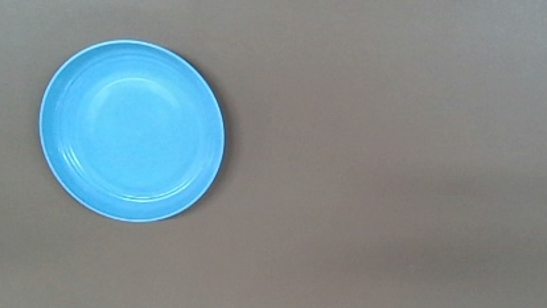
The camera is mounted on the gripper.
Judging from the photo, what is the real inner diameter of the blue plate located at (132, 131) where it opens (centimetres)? 18.6
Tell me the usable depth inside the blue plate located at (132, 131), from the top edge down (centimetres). 1.5
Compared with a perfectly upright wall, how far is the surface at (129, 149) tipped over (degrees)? 88
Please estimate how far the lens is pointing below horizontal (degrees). 79
